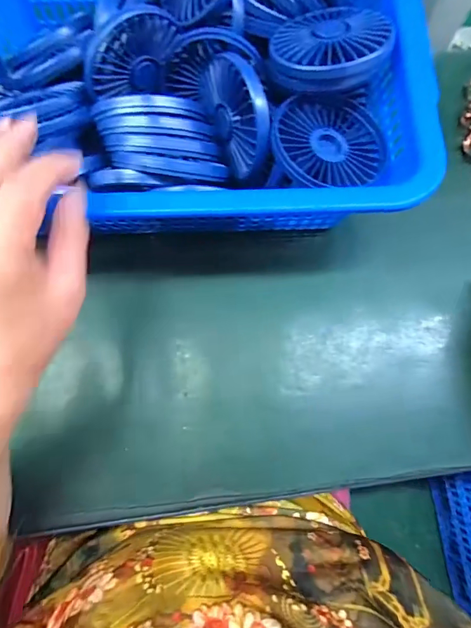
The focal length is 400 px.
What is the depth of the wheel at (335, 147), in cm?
29.3
